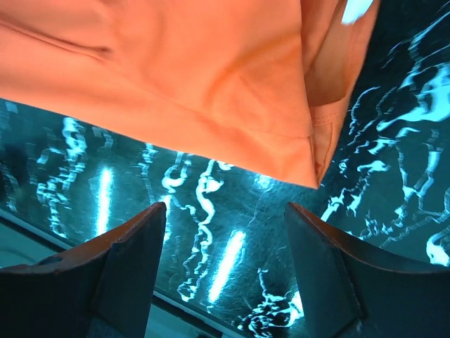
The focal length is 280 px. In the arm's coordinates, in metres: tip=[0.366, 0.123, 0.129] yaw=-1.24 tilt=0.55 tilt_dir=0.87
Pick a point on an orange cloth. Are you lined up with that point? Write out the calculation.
Orange cloth: at (242, 84)
Where the gripper would land: (261, 148)
Offset right in the picture ≈ -0.014 m
Offset up in the picture ≈ 0.055 m
Picture right, in the arm's axes = (cos(yaw), sin(yaw)) = (cos(-1.24), sin(-1.24)) = (0.325, -0.946)
Picture up, in the arm's axes = (-sin(yaw), cos(yaw)) = (0.946, 0.325)
Move = offset right × picture right + offset up × picture up = -0.014 × (0.325, -0.946) + 0.055 × (0.946, 0.325) = (0.047, 0.031) m
New position = tip + move = (0.366, 0.123) + (0.047, 0.031) = (0.413, 0.154) m
Distance to move = √(0.047² + 0.031²) = 0.056 m
Lined up (within 0.02 m)? 0.056 ≥ 0.02, so no
